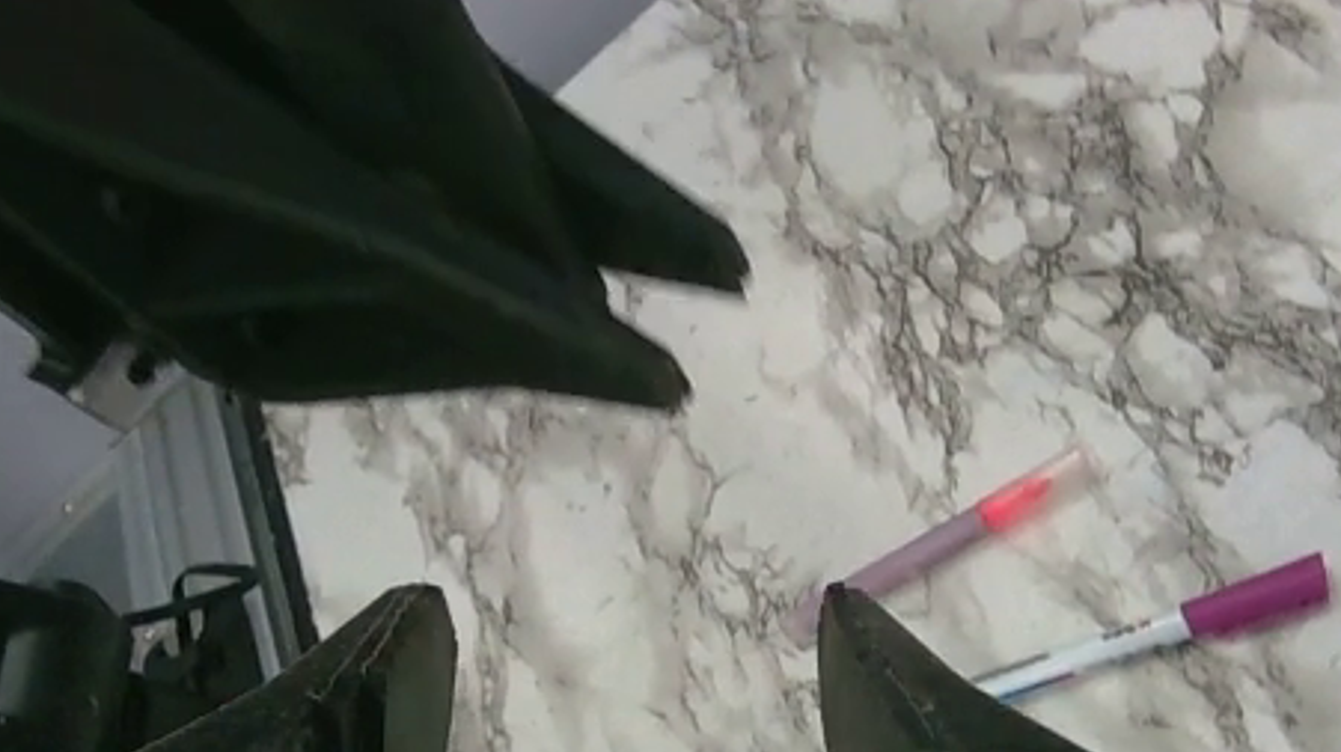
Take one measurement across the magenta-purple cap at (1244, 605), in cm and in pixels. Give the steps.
Real size ≈ 4.0 cm
Edges: (1189, 626), (1326, 576)
Size in the image = √((1326 - 1189)² + (626 - 576)²) = 146 px
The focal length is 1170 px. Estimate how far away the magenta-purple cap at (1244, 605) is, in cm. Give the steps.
Distance from the camera = focal length · real size / size in the image = 1170 · 4.0 / 146 = 32.1 cm
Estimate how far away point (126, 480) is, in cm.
73.0
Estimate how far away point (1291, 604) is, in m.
0.335
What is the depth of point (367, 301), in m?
0.163
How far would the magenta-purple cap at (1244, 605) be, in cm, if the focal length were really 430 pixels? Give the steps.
Distance from the camera = focal length · real size / size in the image = 430 · 4.0 / 146 = 11.8 cm
